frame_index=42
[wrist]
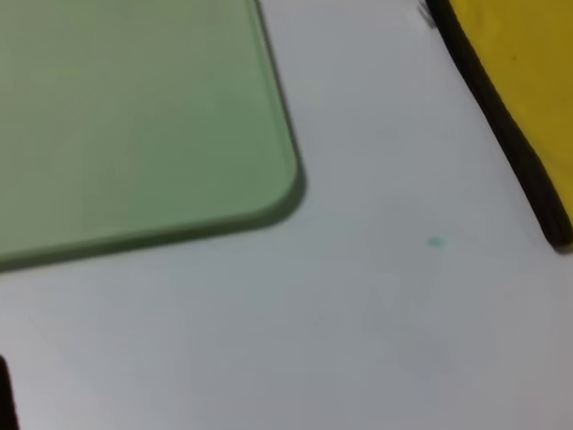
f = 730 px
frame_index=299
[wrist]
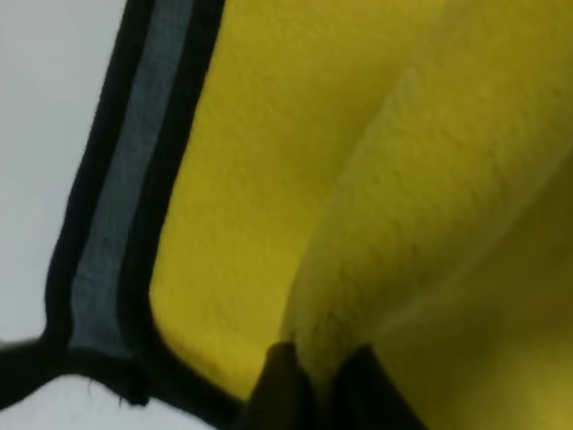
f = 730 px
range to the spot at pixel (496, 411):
17.9 cm.
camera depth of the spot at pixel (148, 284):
21.3 cm.
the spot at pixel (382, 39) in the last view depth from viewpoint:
19.3 cm.
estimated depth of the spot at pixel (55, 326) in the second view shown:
22.7 cm.
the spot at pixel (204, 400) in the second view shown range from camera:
21.4 cm.
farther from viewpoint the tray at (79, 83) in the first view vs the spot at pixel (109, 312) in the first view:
The tray at (79, 83) in the first view.
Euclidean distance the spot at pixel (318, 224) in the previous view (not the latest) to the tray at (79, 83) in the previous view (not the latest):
17.8 cm.
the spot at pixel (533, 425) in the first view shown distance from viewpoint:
35.2 cm.
